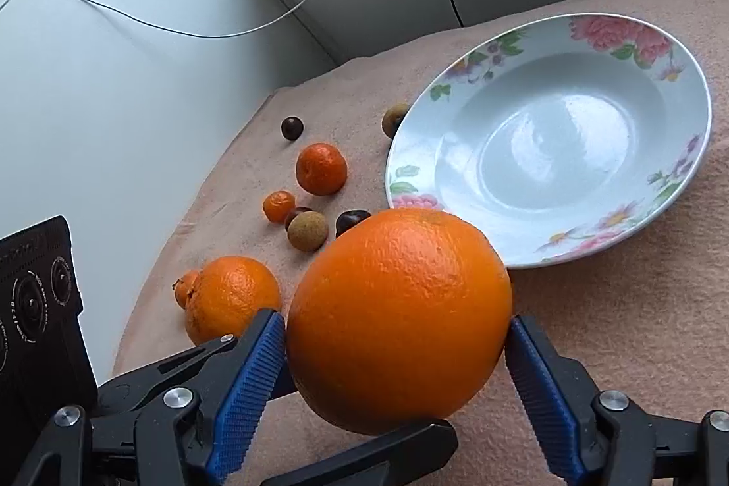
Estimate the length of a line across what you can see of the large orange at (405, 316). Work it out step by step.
Physical span ≈ 6.6 cm
Opposite edges: (286, 346), (512, 290)
Span in the image = √((512 - 286)² + (346 - 290)²) = 233 px
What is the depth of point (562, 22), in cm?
22.1
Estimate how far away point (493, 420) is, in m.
0.141
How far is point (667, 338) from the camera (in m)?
0.119
